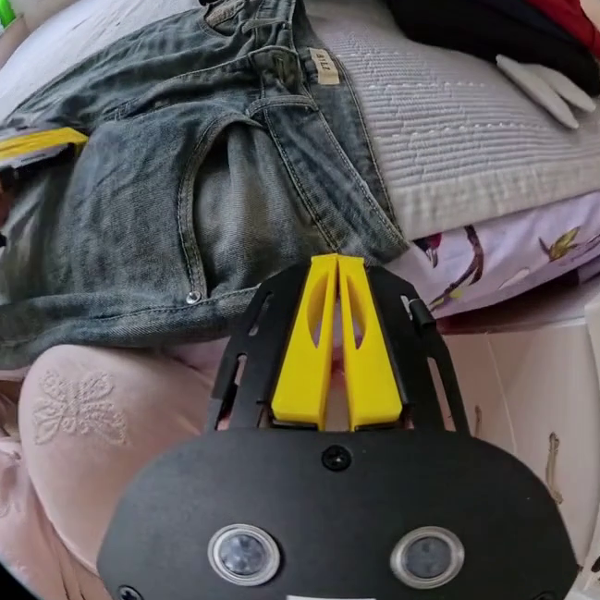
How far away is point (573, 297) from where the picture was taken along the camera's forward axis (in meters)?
0.220

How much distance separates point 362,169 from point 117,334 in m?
0.203

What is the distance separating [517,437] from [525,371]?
0.512 ft

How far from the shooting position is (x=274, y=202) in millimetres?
152

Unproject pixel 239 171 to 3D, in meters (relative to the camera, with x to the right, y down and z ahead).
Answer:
(-0.042, -0.082, 0.155)

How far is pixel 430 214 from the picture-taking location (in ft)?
0.556

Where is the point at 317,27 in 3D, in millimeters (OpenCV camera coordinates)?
(6, -341, 210)

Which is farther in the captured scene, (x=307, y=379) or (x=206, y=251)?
(x=206, y=251)

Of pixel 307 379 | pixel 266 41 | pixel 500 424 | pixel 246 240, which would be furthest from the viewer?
pixel 500 424

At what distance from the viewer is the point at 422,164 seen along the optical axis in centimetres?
17.1

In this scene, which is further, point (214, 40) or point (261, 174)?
point (214, 40)

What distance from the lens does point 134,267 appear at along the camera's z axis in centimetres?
15.6

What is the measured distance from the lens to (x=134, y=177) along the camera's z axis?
6.41 inches

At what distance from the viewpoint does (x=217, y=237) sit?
153mm

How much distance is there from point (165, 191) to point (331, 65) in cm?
19.3

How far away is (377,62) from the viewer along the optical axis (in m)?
0.190

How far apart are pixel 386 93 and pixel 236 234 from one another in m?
0.194

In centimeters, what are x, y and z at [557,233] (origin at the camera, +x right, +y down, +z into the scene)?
(24.5, -5.3, 16.0)

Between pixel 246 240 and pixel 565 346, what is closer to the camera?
pixel 246 240

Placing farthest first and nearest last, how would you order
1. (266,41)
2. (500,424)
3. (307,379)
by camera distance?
(500,424), (266,41), (307,379)

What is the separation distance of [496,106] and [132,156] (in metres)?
0.360

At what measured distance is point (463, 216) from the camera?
6.59 inches

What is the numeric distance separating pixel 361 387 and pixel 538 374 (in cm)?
35.4
